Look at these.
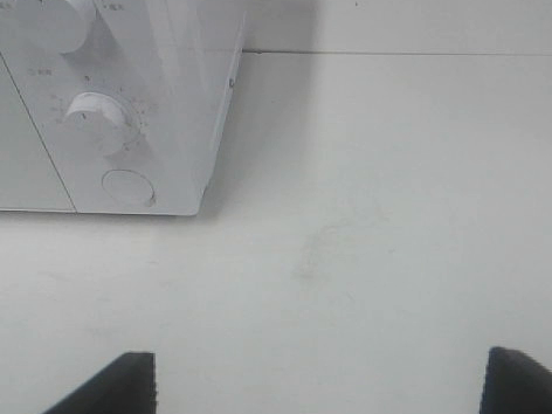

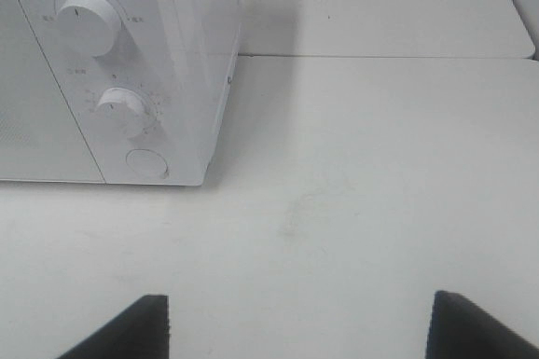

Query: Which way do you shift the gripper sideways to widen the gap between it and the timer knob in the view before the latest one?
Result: right
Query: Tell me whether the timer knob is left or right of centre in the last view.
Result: left
